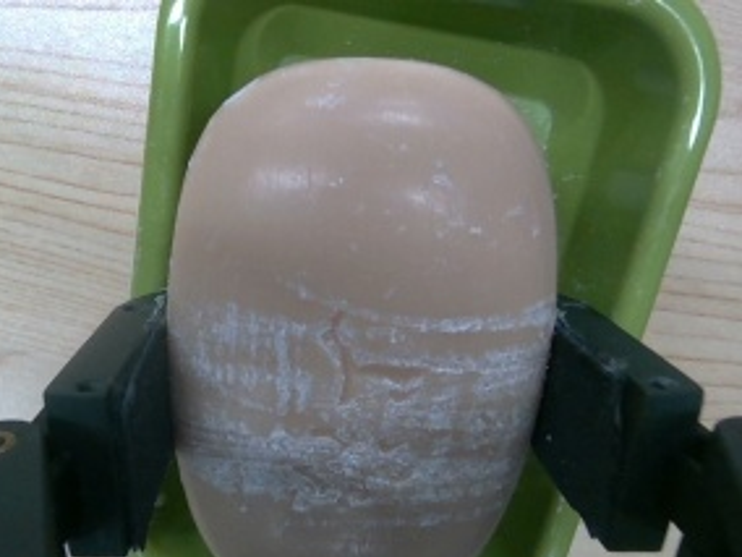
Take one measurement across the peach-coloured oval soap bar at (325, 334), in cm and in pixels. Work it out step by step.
Physical span ≈ 4.6 cm
Endpoints: (171, 334), (549, 334)
Span in pixels = 549 - 171 = 378 px
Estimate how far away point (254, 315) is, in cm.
6.2
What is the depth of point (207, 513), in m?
0.076
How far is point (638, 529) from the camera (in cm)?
6.9
